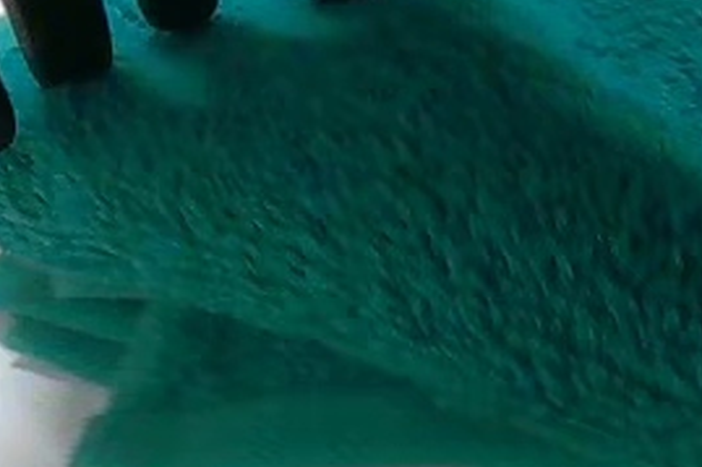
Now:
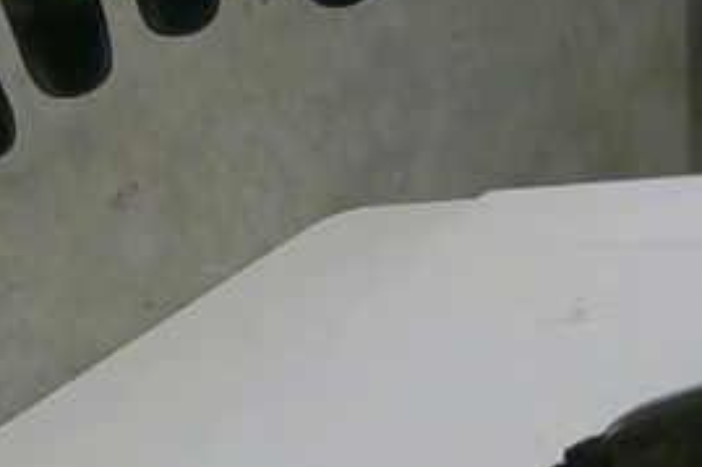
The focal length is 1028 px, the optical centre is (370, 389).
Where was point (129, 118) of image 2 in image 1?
out of view
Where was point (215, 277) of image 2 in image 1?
out of view
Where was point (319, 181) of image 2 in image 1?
out of view
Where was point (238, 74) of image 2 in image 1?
out of view
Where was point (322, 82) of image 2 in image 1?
out of view
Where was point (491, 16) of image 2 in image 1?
out of view
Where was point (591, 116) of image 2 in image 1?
out of view
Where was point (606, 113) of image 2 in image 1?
out of view
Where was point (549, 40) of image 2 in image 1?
out of view
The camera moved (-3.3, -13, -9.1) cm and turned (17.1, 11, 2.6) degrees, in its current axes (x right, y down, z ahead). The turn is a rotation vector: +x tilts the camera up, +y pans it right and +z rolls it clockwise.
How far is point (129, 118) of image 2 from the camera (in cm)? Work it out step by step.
In image 1: out of view, so can't triangulate
Depth ~ 82.8 cm
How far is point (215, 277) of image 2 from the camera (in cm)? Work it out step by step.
In image 1: out of view, so can't triangulate
Depth ~ 90.9 cm
